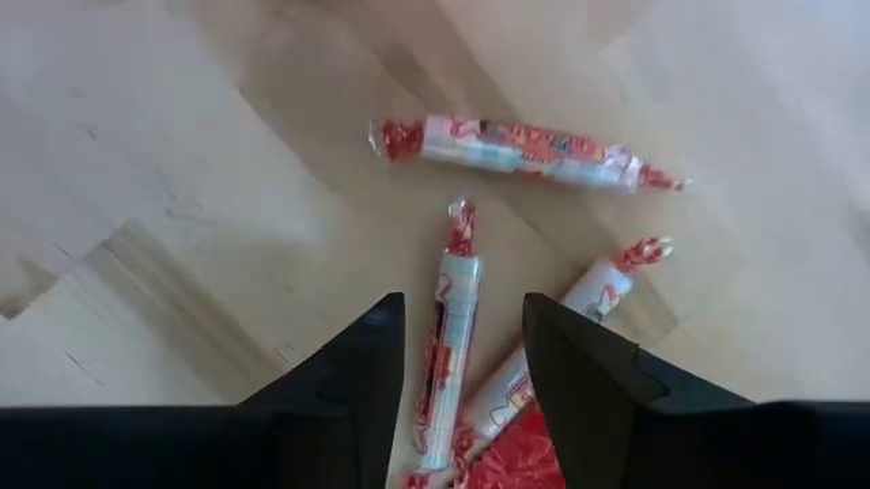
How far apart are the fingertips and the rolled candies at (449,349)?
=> 2.2 cm
